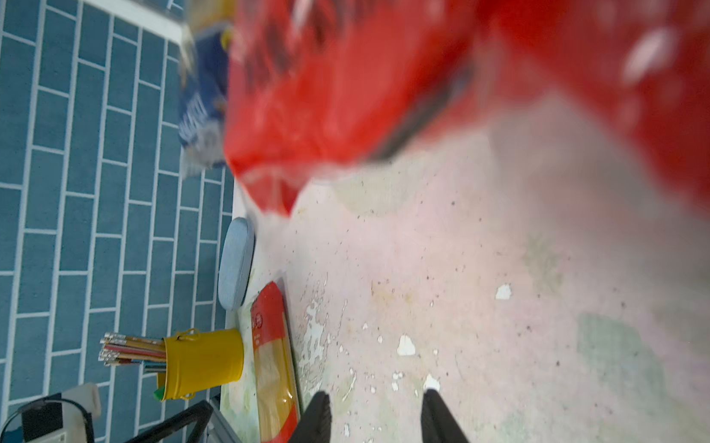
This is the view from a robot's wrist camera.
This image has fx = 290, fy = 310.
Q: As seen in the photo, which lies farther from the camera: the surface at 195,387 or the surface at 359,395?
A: the surface at 195,387
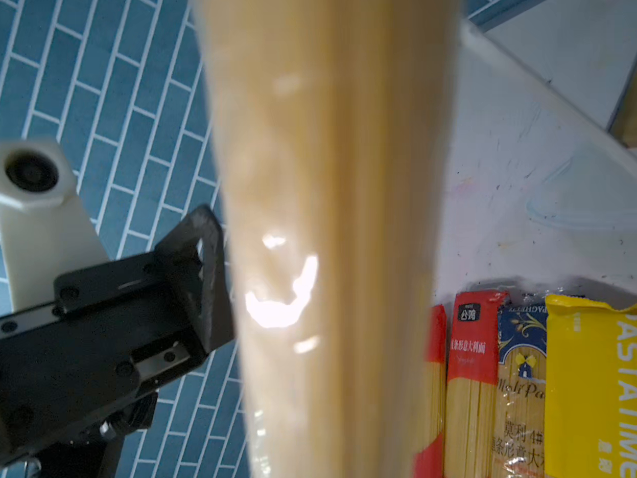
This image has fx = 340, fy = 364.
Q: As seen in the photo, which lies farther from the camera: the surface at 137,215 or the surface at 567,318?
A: the surface at 137,215
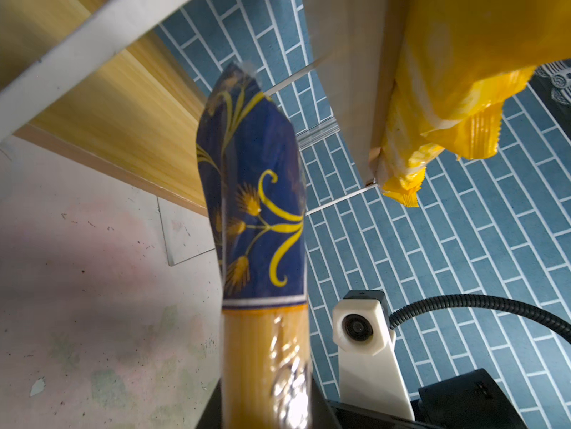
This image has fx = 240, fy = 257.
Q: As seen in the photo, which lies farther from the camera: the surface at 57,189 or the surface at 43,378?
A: the surface at 57,189
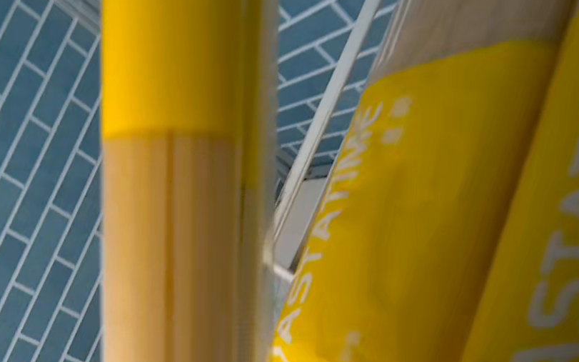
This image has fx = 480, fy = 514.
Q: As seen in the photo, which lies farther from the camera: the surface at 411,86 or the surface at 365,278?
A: the surface at 411,86
